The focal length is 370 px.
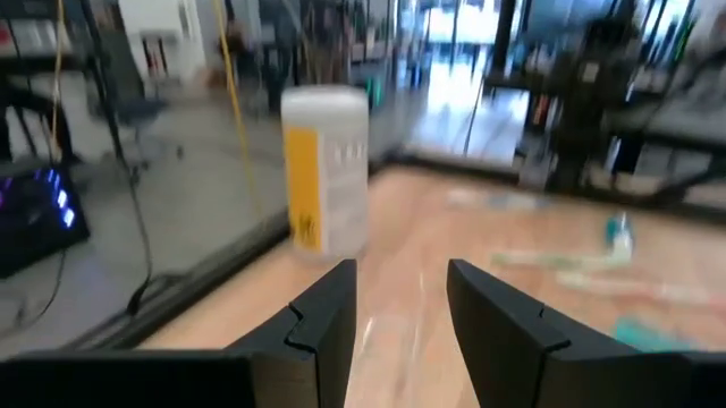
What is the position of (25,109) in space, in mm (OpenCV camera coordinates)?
(-2238, -647, 2391)

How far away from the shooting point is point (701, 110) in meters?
1.053

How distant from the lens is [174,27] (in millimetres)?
4954

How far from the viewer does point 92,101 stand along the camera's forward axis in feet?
9.630

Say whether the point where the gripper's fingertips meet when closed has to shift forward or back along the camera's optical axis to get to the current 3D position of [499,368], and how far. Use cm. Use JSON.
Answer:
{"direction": "back", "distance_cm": 3.6}

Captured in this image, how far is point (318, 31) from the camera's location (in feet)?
14.950

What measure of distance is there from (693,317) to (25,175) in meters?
2.598

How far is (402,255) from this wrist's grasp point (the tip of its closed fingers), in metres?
0.411

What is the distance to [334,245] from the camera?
1.590 ft

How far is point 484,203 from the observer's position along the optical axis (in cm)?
66.8

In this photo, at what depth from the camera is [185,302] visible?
16.15 inches

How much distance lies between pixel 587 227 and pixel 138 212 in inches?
106.97

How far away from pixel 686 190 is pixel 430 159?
1.496 feet

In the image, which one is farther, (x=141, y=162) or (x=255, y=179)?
(x=141, y=162)

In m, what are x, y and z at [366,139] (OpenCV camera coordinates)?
(0.001, -0.084, 0.458)

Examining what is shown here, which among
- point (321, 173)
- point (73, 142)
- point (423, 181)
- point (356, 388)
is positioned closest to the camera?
point (356, 388)

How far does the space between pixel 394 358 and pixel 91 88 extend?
3.518m

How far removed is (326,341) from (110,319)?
1938 mm

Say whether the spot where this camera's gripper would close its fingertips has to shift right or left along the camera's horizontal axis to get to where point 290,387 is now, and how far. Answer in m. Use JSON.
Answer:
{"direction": "left", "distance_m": 0.020}

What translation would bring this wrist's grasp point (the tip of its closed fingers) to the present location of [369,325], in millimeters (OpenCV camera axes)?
(-7, 108, 285)

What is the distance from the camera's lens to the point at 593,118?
628 millimetres

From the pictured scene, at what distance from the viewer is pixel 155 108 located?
327.4cm

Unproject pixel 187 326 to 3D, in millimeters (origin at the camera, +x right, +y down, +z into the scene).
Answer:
(-190, 128, 390)

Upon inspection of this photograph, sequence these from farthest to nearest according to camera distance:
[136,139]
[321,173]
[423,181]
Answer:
[136,139], [423,181], [321,173]

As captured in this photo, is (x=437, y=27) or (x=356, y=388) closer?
(x=356, y=388)

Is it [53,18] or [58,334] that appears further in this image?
[53,18]

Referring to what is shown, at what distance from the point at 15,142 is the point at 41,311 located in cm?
144.3
